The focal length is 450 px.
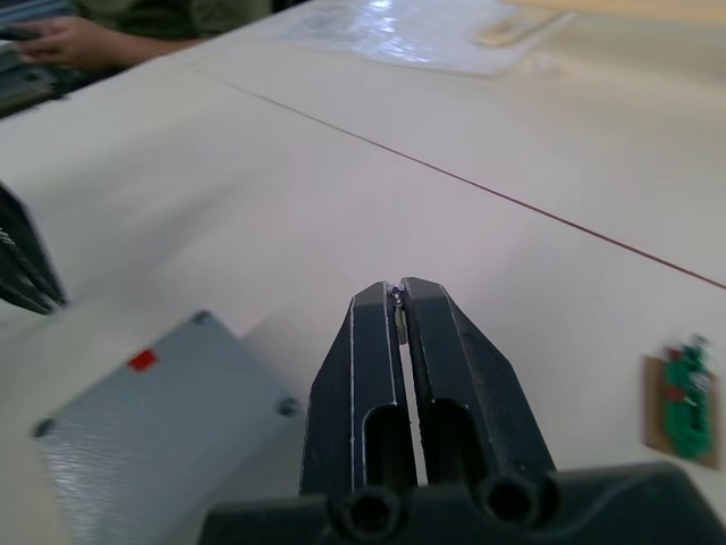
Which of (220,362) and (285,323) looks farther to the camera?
(285,323)

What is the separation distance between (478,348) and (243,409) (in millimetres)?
95

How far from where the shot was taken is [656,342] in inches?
8.24

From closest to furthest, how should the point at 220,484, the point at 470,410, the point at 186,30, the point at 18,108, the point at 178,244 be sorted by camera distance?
the point at 470,410, the point at 220,484, the point at 18,108, the point at 178,244, the point at 186,30

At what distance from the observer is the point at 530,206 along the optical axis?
0.295 metres

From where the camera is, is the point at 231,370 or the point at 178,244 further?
the point at 178,244

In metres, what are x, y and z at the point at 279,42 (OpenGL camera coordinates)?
(-0.113, 0.299, -0.580)

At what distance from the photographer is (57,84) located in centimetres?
18.9

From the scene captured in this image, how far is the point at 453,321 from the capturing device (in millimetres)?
77

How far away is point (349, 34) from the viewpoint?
57.5 cm

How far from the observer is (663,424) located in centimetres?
17.8

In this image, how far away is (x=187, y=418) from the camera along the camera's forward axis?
14.0 cm

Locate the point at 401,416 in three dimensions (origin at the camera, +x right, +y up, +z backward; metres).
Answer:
(0.005, -0.022, -0.065)

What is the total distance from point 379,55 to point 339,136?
194 millimetres

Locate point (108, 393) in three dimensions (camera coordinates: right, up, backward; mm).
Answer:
(-87, -42, -147)

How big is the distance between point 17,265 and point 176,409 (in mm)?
81

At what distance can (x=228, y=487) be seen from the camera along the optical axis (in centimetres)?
12.4

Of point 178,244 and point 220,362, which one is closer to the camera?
point 220,362

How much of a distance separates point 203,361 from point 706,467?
193mm

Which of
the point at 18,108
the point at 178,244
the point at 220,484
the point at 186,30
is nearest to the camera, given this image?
the point at 220,484

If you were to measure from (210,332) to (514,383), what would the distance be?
126mm

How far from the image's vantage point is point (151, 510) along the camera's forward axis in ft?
0.397

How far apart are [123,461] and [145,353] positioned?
40 millimetres
